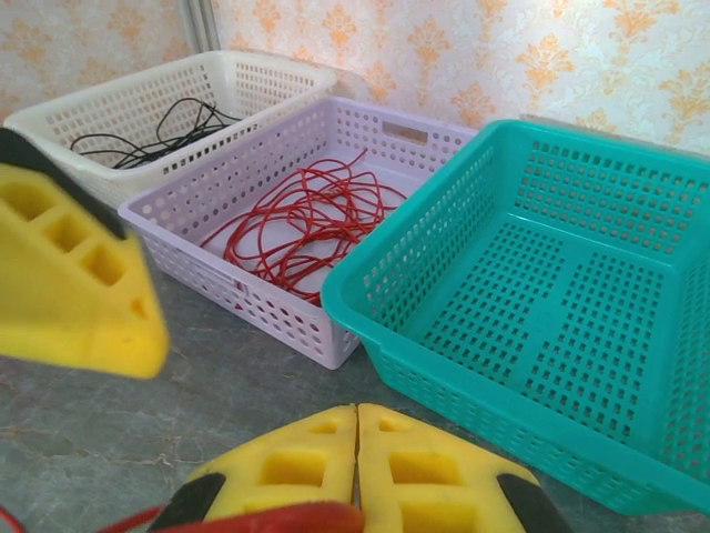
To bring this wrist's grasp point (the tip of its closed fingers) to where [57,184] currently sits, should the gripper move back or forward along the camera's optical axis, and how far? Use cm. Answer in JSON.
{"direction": "forward", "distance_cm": 2.1}

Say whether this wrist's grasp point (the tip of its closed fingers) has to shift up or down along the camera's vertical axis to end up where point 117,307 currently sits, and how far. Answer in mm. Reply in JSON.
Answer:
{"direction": "up", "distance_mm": 24}

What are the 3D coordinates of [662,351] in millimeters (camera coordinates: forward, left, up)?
(363, -257, -75)

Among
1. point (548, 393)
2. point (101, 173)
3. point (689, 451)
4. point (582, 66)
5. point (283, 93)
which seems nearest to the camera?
point (689, 451)

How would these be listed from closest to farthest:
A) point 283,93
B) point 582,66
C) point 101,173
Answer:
point 101,173 → point 582,66 → point 283,93

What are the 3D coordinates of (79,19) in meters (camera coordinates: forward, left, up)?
(0.607, 0.396, 0.344)

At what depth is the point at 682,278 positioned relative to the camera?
1.387 ft

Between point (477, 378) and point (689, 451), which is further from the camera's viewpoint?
point (689, 451)

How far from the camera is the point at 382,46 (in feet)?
1.867

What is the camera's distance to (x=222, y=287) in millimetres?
376

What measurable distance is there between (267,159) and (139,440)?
1.129 ft

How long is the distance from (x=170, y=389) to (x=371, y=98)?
0.468 metres

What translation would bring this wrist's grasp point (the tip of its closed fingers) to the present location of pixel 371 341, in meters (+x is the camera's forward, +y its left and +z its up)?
(0.161, -0.006, -0.011)

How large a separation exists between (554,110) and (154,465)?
0.510 meters

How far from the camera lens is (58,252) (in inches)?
4.15

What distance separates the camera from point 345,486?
0.061 m

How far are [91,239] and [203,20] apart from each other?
75.6 cm

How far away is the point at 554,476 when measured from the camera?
0.286m

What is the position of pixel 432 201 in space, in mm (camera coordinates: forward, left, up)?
(373, -62, 53)

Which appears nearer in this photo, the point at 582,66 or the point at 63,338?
the point at 63,338

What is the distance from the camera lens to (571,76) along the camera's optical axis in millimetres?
452

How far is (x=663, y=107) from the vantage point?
16.43 inches

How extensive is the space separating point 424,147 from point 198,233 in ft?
0.970

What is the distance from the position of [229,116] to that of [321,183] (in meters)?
0.272

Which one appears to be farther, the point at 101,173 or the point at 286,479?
the point at 101,173

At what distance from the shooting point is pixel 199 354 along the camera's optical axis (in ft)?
1.229

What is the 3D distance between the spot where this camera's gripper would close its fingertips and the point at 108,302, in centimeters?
7.0
